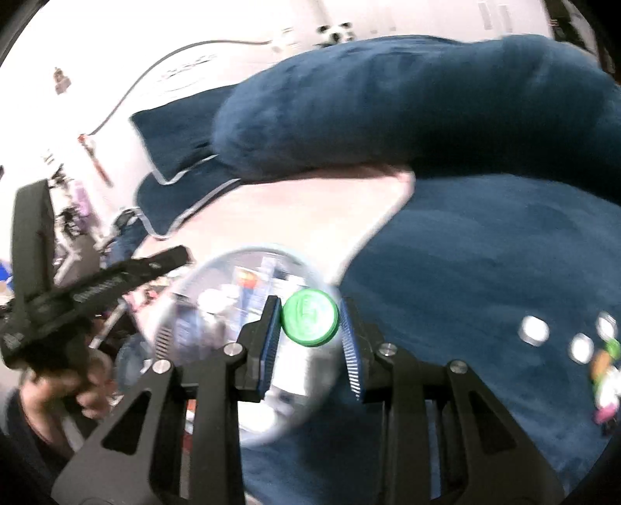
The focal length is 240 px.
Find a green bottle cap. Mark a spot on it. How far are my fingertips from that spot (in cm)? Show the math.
Where the fingertips would meet: pixel (308, 313), depth ≈ 12.9 cm
Green bottle cap: pixel (309, 317), depth ≈ 11.5 cm
Ahead = object depth − fingertip depth = 11.5 − 12.9 = -1.4 cm
Right of the fingertips ≈ 0.0 cm
Down from the fingertips ≈ -0.2 cm
Distance = √(ahead² + right² + down²) = √((-1.4)² + 0.0² + (-0.2)²) = 1.4 cm
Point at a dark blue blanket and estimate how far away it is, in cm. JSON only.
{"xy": [484, 253], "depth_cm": 27.5}
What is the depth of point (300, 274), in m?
0.296
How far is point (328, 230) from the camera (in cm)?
41.3
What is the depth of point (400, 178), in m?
0.463
